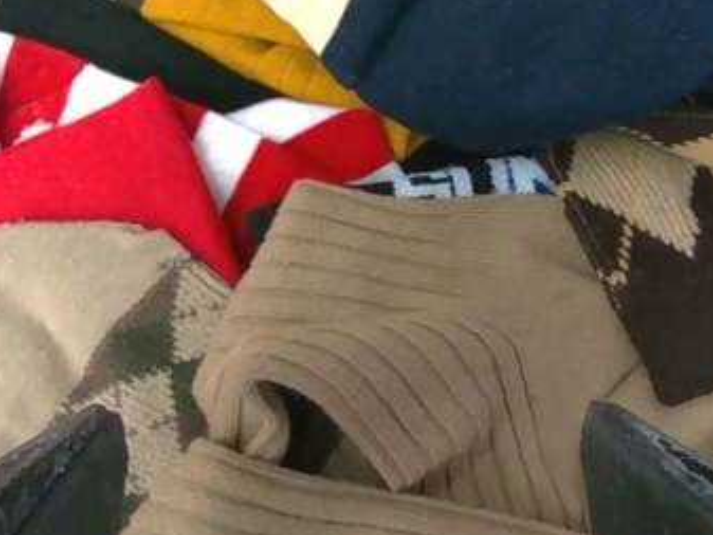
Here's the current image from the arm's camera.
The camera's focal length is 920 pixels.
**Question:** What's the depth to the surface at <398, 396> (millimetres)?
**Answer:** It's roughly 176 mm from the lens.

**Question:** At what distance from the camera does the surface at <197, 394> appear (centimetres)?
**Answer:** About 19.0 cm.

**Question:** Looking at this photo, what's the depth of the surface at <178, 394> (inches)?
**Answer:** The surface at <178, 394> sits about 8.0 in away.

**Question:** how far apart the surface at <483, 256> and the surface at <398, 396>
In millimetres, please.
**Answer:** It comes to 46 mm.

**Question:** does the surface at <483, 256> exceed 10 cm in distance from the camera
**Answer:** yep

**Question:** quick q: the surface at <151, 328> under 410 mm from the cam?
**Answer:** yep

